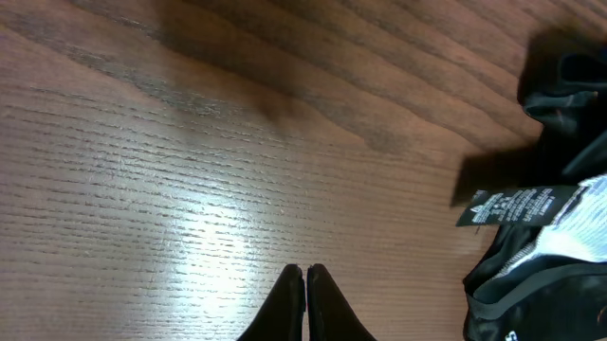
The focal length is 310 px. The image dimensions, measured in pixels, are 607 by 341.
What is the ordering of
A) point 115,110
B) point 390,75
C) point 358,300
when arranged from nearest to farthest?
point 115,110 → point 390,75 → point 358,300

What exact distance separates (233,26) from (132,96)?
0.144 feet

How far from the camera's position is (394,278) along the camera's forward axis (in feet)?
0.604

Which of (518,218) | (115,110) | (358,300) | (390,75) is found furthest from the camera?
(358,300)

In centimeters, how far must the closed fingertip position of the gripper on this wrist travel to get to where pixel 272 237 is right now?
5.6

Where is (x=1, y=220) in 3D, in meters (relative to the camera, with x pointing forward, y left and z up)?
(0.114, 0.114, -0.018)

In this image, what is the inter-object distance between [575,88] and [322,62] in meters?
0.130

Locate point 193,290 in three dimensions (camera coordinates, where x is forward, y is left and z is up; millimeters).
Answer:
(150, 55, -58)

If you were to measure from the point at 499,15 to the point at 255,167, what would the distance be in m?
0.126

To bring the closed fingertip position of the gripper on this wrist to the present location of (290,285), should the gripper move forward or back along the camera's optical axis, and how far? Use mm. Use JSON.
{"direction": "back", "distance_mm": 19}

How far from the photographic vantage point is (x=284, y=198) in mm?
142

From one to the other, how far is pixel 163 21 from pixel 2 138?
0.068m

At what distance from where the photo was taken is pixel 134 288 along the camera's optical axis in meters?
0.141

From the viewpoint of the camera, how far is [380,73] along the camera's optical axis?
13.0cm

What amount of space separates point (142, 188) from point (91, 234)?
2.9 cm

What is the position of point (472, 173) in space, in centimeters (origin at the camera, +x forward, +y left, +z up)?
(16.7, -9.1, -0.2)

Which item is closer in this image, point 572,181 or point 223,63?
point 223,63

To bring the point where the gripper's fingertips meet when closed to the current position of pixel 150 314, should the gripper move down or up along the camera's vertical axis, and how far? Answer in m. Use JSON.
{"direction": "down", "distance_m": 0.036}

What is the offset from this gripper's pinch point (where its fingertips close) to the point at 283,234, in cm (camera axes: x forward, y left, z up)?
(5.5, 1.0, 0.3)

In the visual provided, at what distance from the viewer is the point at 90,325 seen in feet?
0.467

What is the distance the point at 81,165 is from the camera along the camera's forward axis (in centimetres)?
11.4

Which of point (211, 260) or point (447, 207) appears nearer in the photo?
point (211, 260)

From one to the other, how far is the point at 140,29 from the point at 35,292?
4.64 inches

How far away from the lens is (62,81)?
4.02 inches

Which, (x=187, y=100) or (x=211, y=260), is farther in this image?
(x=211, y=260)

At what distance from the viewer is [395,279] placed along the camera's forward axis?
0.185 metres

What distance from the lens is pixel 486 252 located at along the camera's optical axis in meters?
0.198
